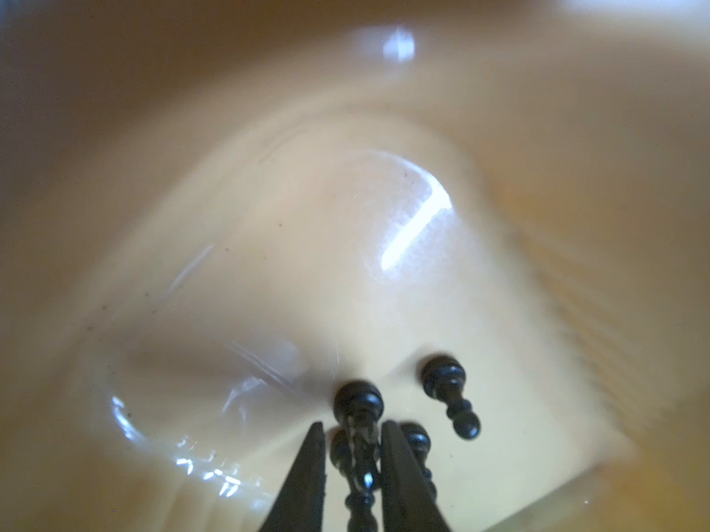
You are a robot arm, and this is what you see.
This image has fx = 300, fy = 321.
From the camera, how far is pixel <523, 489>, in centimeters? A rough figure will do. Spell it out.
sixteen centimetres

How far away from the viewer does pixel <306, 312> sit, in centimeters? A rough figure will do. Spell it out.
nine centimetres

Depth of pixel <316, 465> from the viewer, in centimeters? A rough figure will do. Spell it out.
eight centimetres

